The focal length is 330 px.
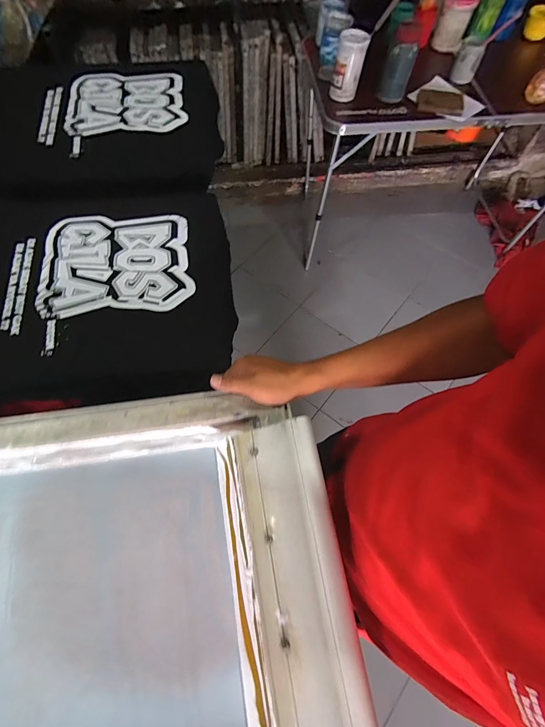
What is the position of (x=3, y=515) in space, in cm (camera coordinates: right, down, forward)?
(-32.9, 18.9, 35.7)

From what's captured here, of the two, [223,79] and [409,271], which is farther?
[409,271]

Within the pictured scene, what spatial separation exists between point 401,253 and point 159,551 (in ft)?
6.640

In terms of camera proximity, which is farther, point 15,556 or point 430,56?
point 430,56

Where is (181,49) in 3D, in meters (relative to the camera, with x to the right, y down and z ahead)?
(-0.410, -1.302, 1.605)

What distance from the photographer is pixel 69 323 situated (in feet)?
1.824

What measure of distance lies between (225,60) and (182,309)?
1.640 m

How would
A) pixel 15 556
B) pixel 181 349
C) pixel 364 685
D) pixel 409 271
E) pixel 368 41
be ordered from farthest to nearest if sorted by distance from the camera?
pixel 409 271 → pixel 368 41 → pixel 181 349 → pixel 15 556 → pixel 364 685

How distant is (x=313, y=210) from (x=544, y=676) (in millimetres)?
2216

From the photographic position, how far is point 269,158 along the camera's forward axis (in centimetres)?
205.1

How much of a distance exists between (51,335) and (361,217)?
1.811 m

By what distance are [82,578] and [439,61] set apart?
2.086m

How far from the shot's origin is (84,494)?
375 mm

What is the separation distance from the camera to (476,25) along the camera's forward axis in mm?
1548

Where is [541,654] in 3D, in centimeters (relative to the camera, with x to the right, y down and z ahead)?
(15.3, 17.0, 18.1)

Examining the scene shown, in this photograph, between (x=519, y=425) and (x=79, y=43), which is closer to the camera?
(x=519, y=425)

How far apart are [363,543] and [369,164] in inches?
86.98

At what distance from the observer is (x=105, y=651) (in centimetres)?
30.8

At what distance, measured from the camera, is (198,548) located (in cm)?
36.2

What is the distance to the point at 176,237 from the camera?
0.663 metres

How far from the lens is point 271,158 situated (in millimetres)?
2048

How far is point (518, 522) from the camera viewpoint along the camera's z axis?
216 mm

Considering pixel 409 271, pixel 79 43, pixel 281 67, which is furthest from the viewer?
pixel 409 271
